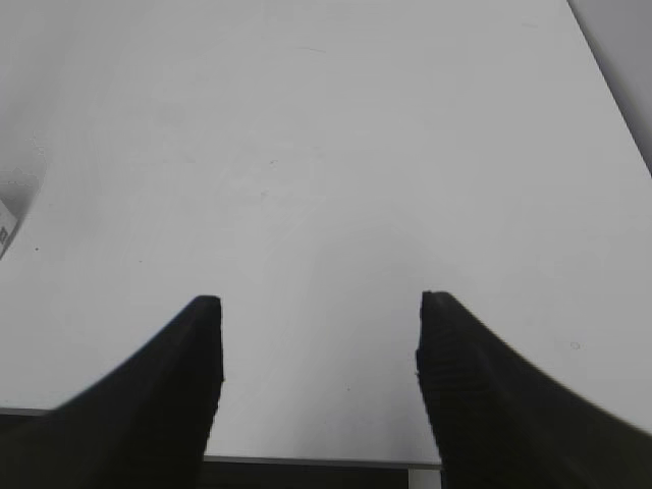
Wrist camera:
Estimate the distance from the fingertips to the bottle located at x=7, y=230. No need to be exact. Spell it out.
thirty-seven centimetres

